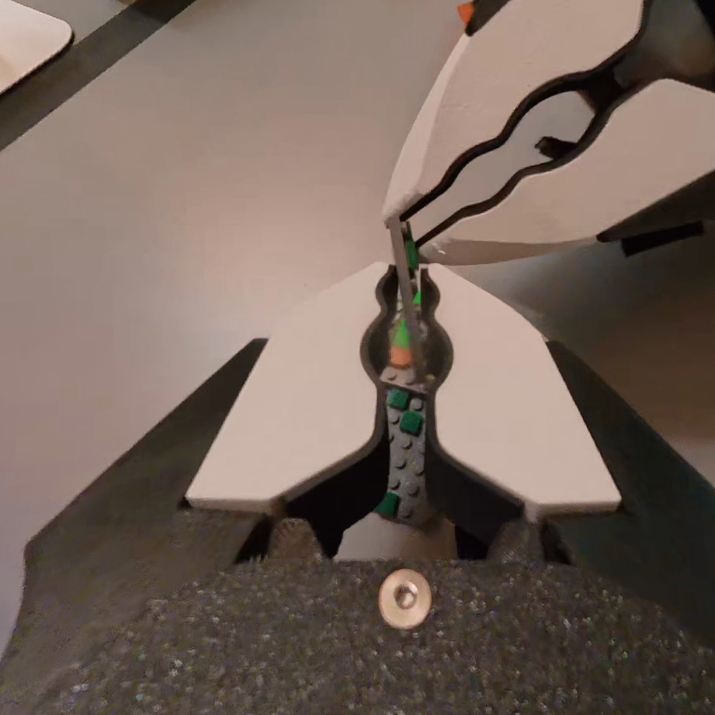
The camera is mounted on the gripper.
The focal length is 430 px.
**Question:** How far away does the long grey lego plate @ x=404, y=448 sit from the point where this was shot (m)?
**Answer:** Approx. 0.187 m.

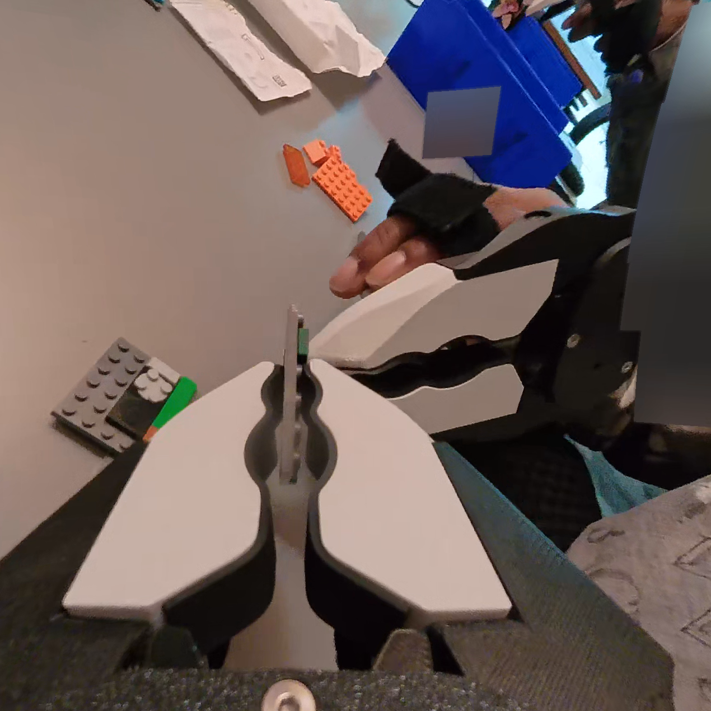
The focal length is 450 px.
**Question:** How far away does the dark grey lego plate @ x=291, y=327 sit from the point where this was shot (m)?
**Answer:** Approx. 0.127 m.

